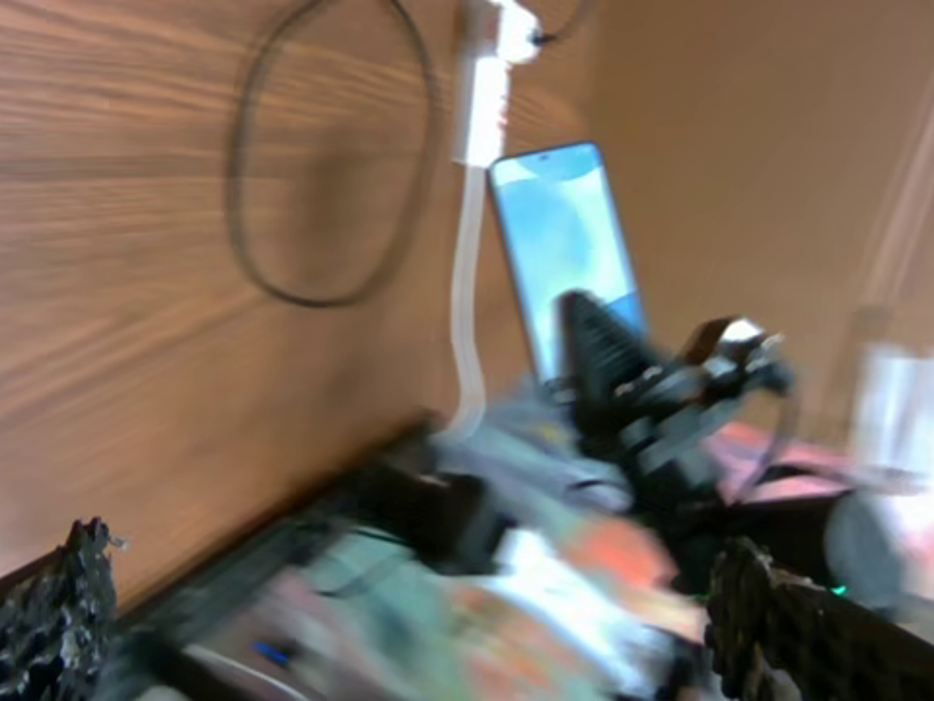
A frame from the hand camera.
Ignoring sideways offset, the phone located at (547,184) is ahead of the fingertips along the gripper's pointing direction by 336 millimetres.
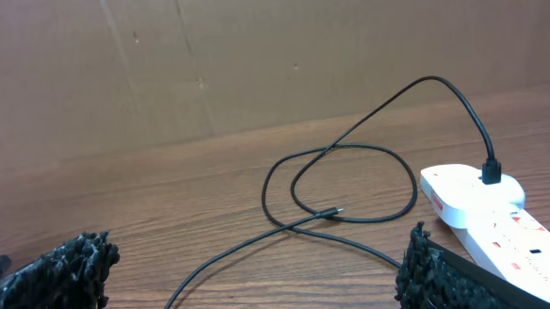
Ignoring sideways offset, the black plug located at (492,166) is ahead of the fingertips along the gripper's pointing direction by 167 millimetres.
